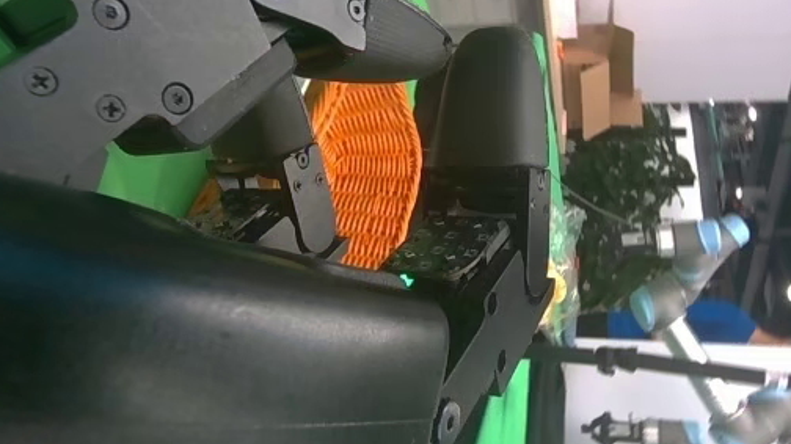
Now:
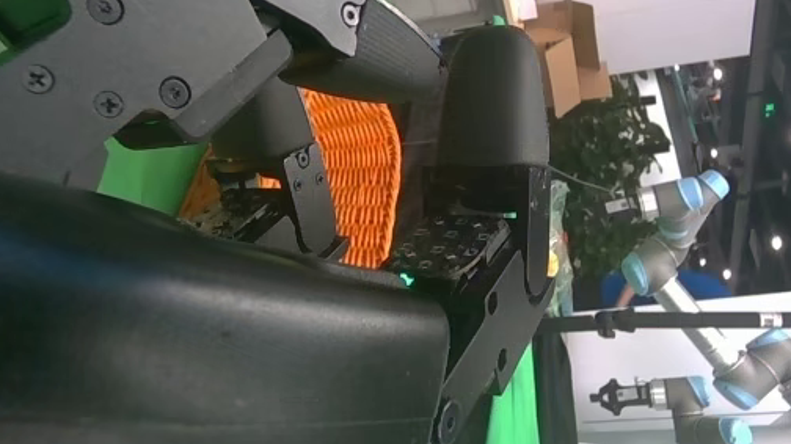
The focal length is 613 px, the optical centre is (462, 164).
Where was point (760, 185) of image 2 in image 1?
[782, 232]
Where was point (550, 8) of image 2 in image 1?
[591, 30]
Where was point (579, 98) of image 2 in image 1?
[609, 122]
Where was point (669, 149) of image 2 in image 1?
[693, 184]
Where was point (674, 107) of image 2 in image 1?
[703, 142]
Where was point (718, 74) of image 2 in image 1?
[752, 114]
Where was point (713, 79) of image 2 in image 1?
[747, 118]
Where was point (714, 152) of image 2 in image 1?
[739, 192]
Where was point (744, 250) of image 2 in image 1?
[758, 295]
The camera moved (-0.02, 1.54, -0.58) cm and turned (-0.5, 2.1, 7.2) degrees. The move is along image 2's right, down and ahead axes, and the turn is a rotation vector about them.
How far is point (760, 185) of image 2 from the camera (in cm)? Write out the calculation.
In image 1: (782, 232)
Lens distortion: small
Without the rotation = (782, 232) rotated by (0.5, -2.1, -7.2) degrees = (759, 187)
Disparity in y = 187 − 185 = 2 px, too small to triangulate
Depth by eye ≈ 496.2 cm
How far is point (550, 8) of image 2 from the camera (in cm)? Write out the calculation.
In image 1: (591, 30)
Lens distortion: small
Without the rotation = (591, 30) rotated by (0.5, -2.1, -7.2) degrees = (550, 12)
Disparity in y = 12 − 8 = 4 px, too small to triangulate
Depth by eye ≈ 246.9 cm
